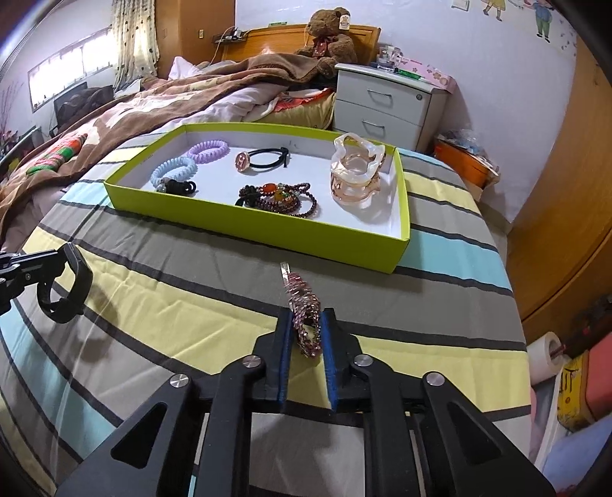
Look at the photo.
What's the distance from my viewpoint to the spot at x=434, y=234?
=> 7.2 inches
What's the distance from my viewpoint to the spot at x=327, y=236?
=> 5.5 inches
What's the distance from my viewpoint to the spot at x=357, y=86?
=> 28.4 inches
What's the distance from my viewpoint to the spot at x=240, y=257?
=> 6.1 inches
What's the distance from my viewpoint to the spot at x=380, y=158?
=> 7.0 inches
